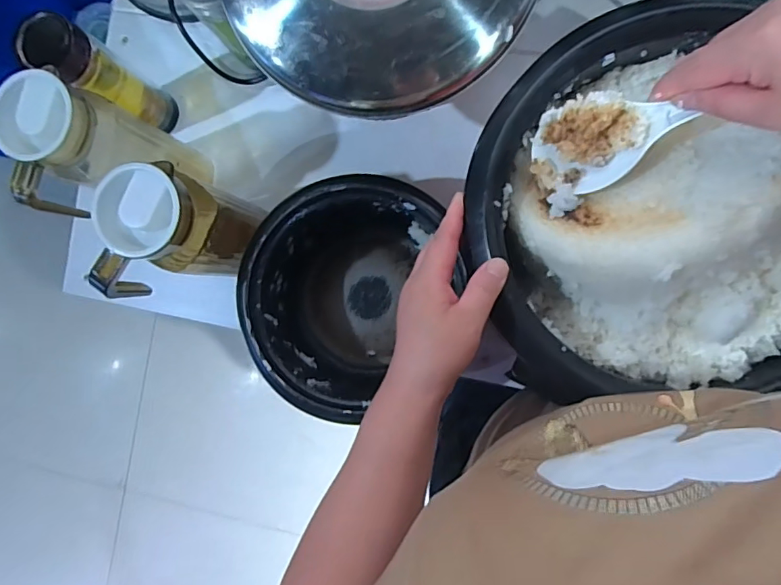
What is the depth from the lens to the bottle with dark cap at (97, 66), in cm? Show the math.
Edge pixels: (16, 33), (178, 108)
Physical span parallel to the image plane ≈ 20.0 cm
Span in pixels = √((178 - 16)² + (108 - 33)²) = 179 px
Focal length ≈ 490 px
Distance = focal length × physical span / span in pixels = 490 × 20.0 / 179 = 54.7 cm
